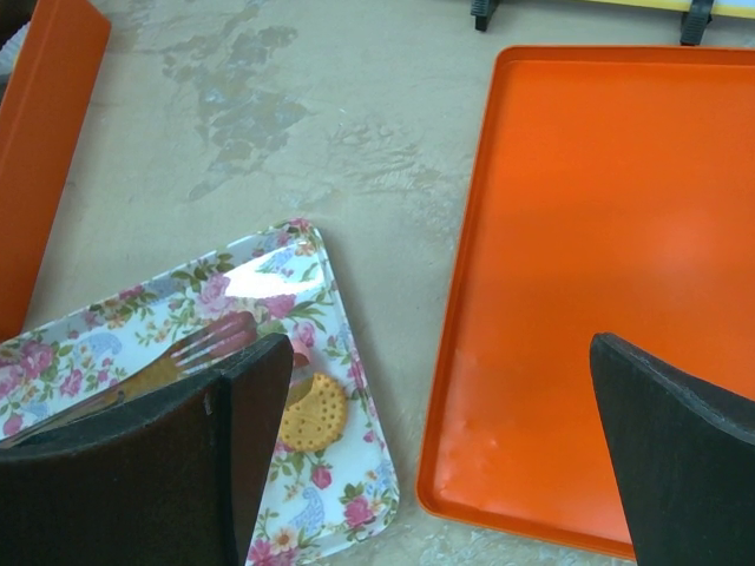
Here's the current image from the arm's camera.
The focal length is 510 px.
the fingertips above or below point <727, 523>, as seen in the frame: above
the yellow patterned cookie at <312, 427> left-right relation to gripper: left
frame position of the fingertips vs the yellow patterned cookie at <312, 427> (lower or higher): higher
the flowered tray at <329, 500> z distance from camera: 302 millimeters
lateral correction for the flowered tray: left by 67 millimeters
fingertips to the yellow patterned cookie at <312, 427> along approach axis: 46 millimeters
